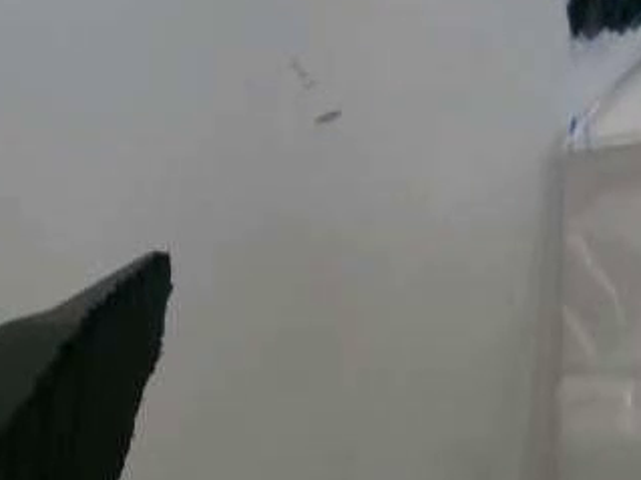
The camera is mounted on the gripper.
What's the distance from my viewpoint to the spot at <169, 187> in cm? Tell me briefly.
Depth: 32.3 cm.

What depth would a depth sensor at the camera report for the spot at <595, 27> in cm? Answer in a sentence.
The depth is 32.6 cm.

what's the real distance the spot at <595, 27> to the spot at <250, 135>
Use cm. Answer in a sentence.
I get 18.0 cm.

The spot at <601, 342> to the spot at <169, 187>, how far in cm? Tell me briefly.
roughly 21.6 cm

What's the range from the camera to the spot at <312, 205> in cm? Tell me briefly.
About 32.8 cm.

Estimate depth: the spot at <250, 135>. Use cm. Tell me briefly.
Approximately 32.2 cm.

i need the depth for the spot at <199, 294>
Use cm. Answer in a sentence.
Its depth is about 33.0 cm.

